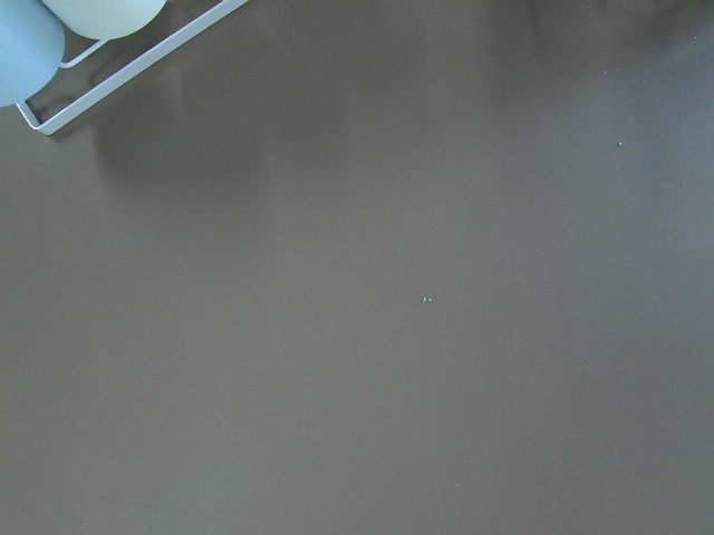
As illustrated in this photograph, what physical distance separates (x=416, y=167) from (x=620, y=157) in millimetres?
145

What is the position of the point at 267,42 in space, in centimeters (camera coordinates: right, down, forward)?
(-6.5, -16.5, 37.6)

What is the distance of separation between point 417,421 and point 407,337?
2.37 inches

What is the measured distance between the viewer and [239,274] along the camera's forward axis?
0.37m

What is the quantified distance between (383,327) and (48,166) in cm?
27.0

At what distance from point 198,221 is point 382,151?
14.2 cm

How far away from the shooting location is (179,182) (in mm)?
375

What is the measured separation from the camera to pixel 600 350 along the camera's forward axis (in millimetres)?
365

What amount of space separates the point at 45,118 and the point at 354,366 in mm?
287

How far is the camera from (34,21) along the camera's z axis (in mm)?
275

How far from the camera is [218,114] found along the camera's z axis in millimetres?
375

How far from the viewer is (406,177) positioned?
0.37 metres

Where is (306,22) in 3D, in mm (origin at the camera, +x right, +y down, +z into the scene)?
(-37, -179, 375)

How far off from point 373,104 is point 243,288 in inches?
6.36

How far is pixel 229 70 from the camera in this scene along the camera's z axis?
37.6 centimetres

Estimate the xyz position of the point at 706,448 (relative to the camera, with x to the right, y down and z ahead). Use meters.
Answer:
(0.245, 0.125, 0.361)

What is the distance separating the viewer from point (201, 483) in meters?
0.37

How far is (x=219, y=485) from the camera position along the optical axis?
36.9 centimetres
